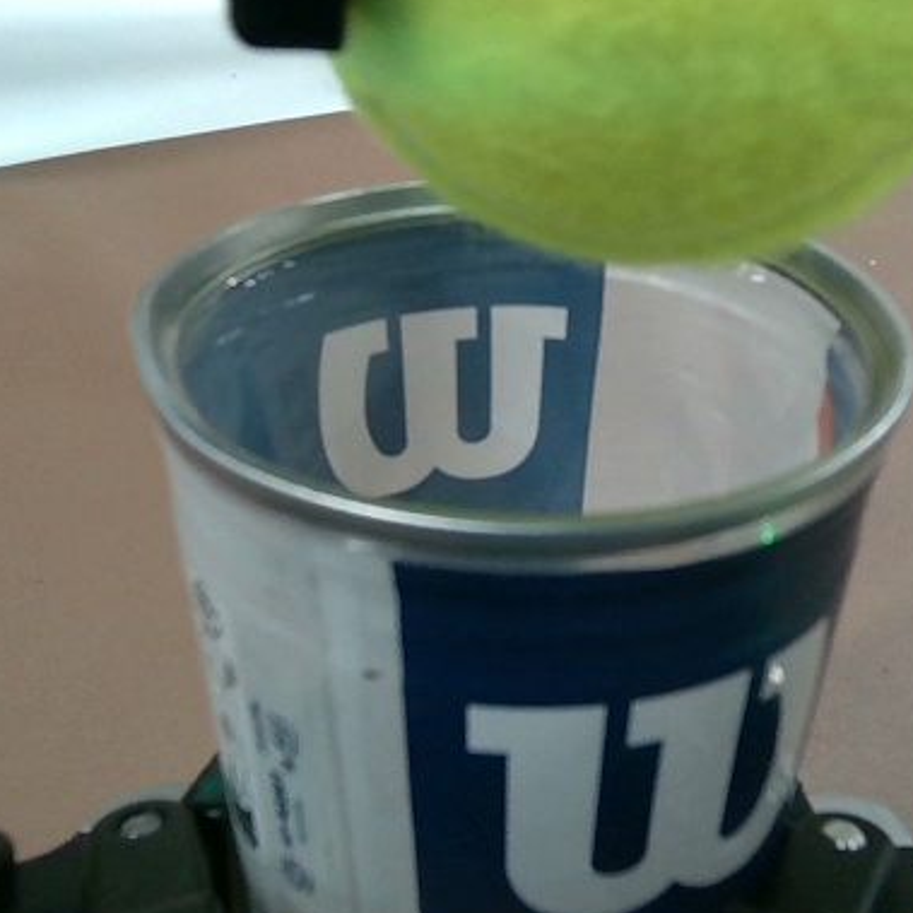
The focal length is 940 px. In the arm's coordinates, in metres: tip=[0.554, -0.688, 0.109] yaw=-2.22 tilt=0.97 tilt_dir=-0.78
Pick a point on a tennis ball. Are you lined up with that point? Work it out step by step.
Tennis ball: pixel (641, 44)
Going straight down, the gripper lands: below the image
Gap right in the image: about -0.007 m
Gap up in the image: about -0.017 m, after correcting for the viewing angle (in raw pixels, the point is above the landing spot)
Image right, in the arm's axes = (cos(yaw), sin(yaw)) = (cos(-2.22), sin(-2.22)) = (-0.605, -0.797)
Image up, in the arm's axes = (-sin(yaw), cos(yaw)) = (0.797, -0.605)
Move = gap right * image right + gap up * image up = -0.007 * (-0.605, -0.797) + (-0.017) * (0.797, -0.605) = (-0.009, 0.016) m
New position = tip + move = (0.554, -0.688) + (-0.009, 0.016) = (0.545, -0.672) m
Length of the move = sqrt((-0.009)^2 + 0.016^2) = 0.018 m
Lined up (within 0.02 m)? 0.018 < 0.02, so yes
